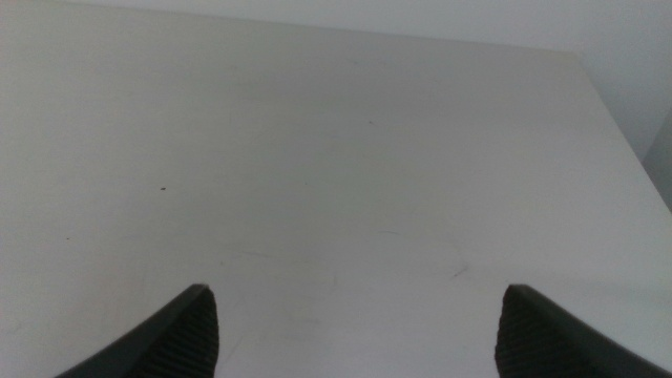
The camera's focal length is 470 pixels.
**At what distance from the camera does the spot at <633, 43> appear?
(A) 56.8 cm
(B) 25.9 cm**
(A) 56.8 cm

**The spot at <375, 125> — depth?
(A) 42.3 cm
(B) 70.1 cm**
(A) 42.3 cm

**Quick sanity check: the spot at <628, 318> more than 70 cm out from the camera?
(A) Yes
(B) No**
(B) No

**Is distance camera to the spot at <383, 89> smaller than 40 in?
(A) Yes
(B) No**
(A) Yes

